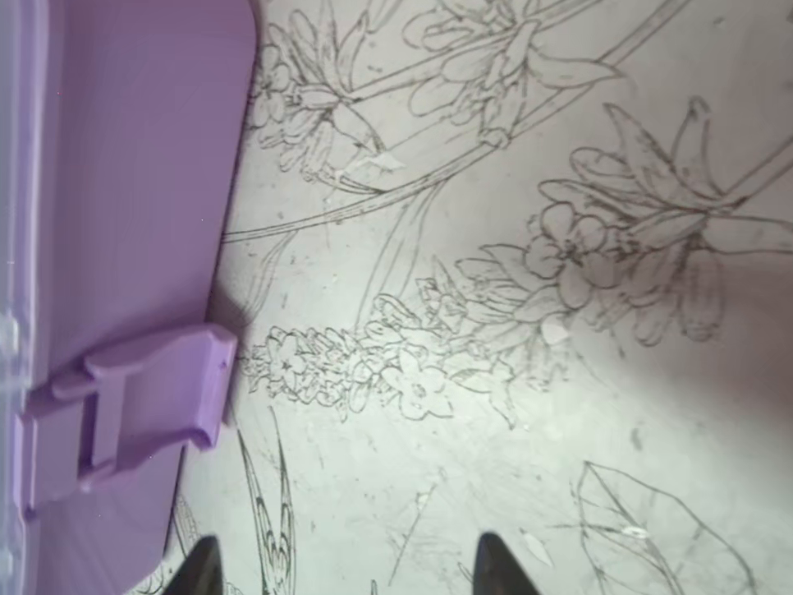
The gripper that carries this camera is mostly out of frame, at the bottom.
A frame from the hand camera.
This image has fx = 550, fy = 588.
Prompt: how far forward along the approach axis is the latch at pixel (150, 402) relative to the finger tips
In m, please.
Response: 0.080m.

Prompt: In order to align with the latch at pixel (150, 402), should the arm translate left or right?
Response: Left.

